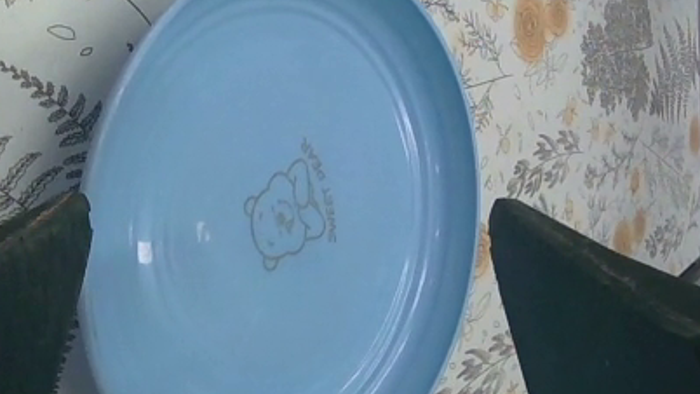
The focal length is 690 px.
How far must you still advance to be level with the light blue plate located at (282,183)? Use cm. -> 6.7 centimetres.
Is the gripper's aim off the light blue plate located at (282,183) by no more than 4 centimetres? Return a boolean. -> False
